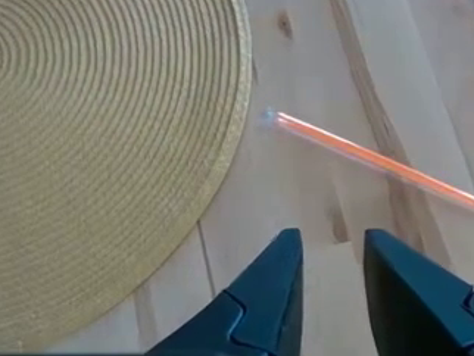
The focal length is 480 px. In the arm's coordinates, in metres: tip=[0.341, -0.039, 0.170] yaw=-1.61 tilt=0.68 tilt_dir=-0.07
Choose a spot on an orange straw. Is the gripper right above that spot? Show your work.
Orange straw: pixel (286, 122)
Where the gripper would land: (308, 302)
Error right in the image ~ -0.014 m
Error up in the image ~ 0.112 m
Image right, in the arm's axes = (cos(yaw), sin(yaw)) = (cos(-1.61), sin(-1.61)) = (-0.039, -0.999)
Image up, in the arm's axes = (-sin(yaw), cos(yaw)) = (0.999, -0.039)
Move = error right * image right + error up * image up = -0.014 * (-0.039, -0.999) + 0.112 * (0.999, -0.039) = (0.112, 0.010) m
New position = tip + move = (0.341, -0.039) + (0.112, 0.010) = (0.453, -0.029) m
Distance to move = sqrt(0.112**2 + 0.010**2) = 0.112 m
Lined up (within 0.02 m)? 0.112 >= 0.02, so no
